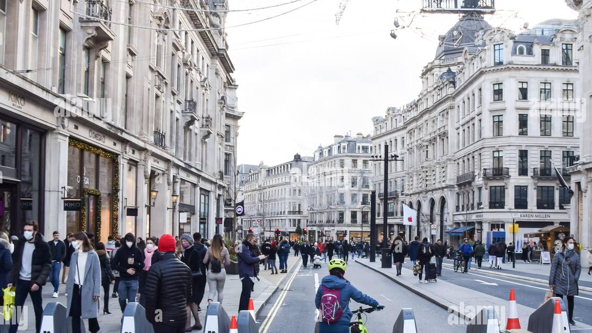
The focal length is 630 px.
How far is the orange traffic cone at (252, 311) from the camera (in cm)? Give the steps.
Opposite edges: (250, 297), (255, 322)
Real size: about 43.5 cm
Apparent size = sqrt((255 - 250)^2 + (322 - 297)^2) = 25 px
Distance from the camera = focal length * real size / apparent size = 630 * 43.5 / 25 = 1096.2 cm
